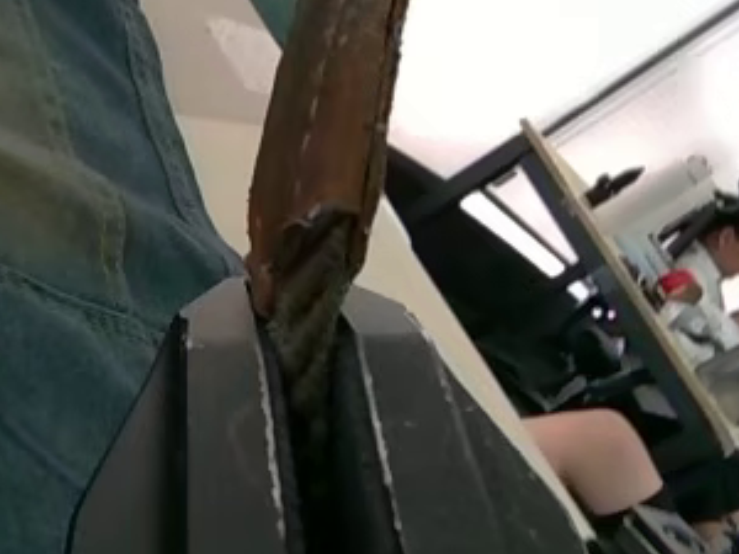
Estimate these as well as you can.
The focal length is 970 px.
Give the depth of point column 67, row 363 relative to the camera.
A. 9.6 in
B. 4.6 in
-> A.
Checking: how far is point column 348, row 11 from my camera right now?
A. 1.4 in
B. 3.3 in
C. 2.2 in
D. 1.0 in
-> B.
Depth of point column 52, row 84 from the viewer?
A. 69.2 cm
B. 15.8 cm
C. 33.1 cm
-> C.
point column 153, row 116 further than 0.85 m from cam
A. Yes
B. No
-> B.
